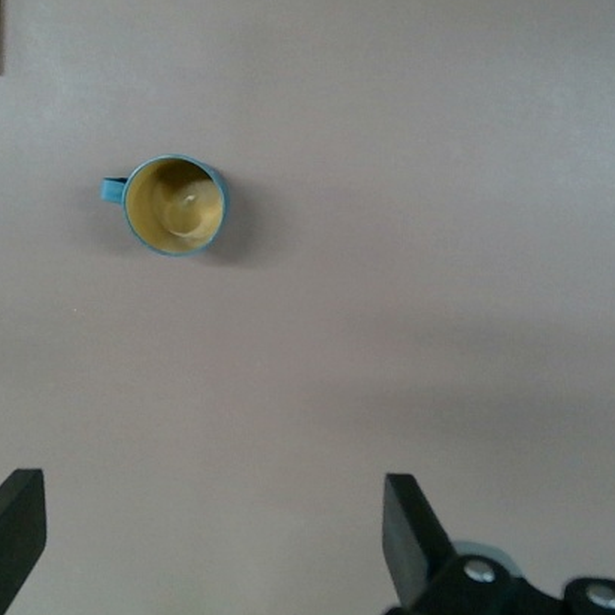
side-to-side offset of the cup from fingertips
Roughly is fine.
left: 7 cm
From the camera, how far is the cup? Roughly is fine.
56 cm
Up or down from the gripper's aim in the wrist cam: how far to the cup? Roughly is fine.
up: 9 cm
